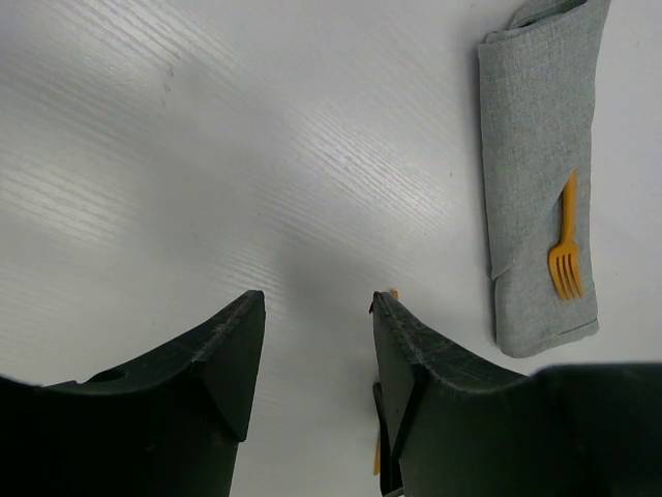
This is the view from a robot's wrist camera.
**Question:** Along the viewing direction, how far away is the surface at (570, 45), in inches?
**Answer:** 9.1 in or so.

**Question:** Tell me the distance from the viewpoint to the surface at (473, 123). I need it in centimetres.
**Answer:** Maybe 26.8 cm.

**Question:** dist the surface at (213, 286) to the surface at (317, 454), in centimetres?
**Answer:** Just about 17.7 cm.

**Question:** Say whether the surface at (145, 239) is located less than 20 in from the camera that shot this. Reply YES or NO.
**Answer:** YES

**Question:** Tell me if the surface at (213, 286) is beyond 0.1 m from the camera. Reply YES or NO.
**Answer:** YES

